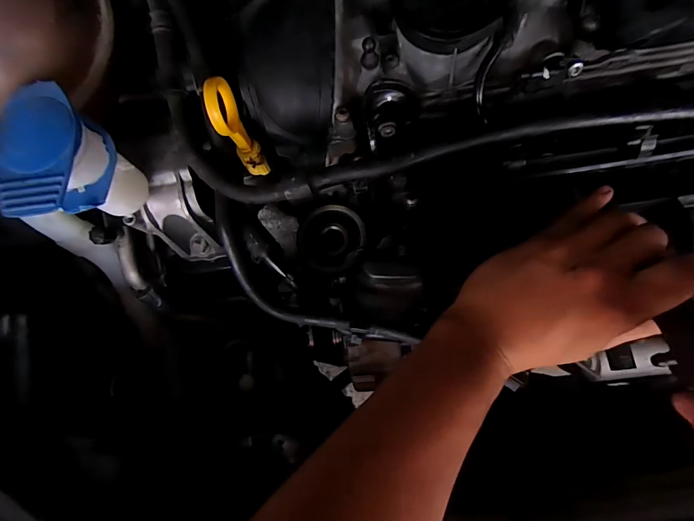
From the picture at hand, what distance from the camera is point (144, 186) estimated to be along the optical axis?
14.08 inches

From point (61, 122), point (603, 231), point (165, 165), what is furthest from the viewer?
point (165, 165)

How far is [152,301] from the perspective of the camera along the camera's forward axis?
44.5cm

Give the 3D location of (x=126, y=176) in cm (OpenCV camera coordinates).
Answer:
(-18.3, -7.0, 32.7)

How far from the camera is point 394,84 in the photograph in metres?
0.293

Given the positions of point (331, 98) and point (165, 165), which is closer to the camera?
point (331, 98)

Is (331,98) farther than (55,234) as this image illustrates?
No

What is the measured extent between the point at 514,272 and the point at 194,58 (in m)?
0.297

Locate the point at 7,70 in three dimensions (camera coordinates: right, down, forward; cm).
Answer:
(-24.9, -13.9, 29.1)

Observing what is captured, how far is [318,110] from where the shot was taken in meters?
0.305

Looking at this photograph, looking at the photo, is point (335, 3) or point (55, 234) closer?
point (335, 3)

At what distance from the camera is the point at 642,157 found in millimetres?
281

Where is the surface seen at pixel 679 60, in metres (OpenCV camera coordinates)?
(0.262, -0.157, 0.309)

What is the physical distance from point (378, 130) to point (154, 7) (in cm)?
20.7

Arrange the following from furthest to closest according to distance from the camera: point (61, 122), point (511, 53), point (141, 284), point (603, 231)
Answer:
point (141, 284) → point (511, 53) → point (61, 122) → point (603, 231)

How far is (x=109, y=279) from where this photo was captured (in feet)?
1.538

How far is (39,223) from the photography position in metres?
0.397

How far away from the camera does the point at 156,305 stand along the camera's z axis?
0.446 meters

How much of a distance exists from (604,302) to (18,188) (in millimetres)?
364

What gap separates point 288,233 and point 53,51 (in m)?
0.264

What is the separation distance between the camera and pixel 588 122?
0.264m

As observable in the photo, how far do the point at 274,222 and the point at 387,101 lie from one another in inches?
8.52
